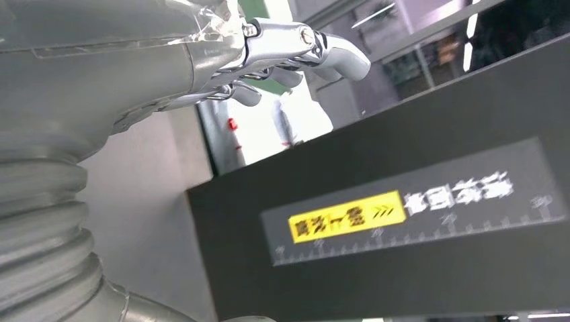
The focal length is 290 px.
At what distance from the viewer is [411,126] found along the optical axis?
0.613 ft

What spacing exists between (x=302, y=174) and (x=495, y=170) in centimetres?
12.5

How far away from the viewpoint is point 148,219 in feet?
0.833

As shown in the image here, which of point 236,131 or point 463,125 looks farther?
point 236,131

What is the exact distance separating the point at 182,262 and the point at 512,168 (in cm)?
26.5

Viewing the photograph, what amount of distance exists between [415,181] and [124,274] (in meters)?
0.224

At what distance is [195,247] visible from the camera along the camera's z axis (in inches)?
11.35

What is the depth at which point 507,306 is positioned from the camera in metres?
0.164

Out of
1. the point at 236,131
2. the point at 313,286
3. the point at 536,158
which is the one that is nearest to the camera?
the point at 536,158

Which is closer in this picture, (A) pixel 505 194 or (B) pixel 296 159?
(A) pixel 505 194

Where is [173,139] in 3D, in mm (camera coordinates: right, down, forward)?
(-121, -20, 311)

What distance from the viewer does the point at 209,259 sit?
0.930 feet

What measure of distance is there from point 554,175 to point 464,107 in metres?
0.057

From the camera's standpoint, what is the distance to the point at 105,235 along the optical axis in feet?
0.716

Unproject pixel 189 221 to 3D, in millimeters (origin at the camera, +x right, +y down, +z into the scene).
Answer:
(-97, 63, 293)

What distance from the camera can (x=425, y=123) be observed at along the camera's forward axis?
0.183 metres

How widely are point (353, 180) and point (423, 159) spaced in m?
0.048

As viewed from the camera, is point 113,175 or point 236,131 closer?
point 113,175

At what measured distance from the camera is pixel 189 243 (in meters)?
0.283

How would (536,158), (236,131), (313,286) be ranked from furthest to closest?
(236,131) → (313,286) → (536,158)

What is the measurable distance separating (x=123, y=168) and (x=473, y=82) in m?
0.269

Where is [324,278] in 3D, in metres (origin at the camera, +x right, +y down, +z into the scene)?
(0.030, 0.092, 0.221)

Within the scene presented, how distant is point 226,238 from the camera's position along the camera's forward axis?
0.272 m
